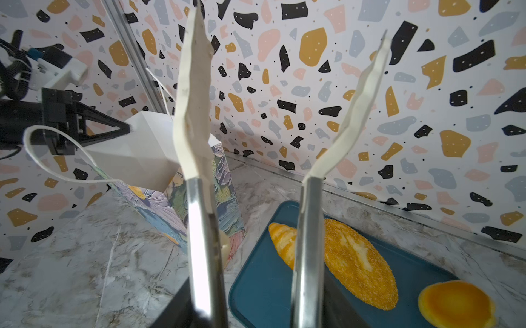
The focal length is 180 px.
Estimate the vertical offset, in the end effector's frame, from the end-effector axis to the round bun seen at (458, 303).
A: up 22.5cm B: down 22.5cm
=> B
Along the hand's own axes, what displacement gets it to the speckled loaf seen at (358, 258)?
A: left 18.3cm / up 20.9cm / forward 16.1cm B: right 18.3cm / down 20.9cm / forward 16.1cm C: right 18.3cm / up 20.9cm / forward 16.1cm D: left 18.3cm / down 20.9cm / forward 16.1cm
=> B
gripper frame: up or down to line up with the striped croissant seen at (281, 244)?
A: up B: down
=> B
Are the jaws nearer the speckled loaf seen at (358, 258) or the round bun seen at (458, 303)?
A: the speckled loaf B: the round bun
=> A
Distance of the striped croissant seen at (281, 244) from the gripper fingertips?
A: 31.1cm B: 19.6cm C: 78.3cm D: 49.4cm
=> A
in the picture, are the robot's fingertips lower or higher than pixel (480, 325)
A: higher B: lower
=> A
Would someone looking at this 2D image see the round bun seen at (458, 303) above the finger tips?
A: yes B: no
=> B
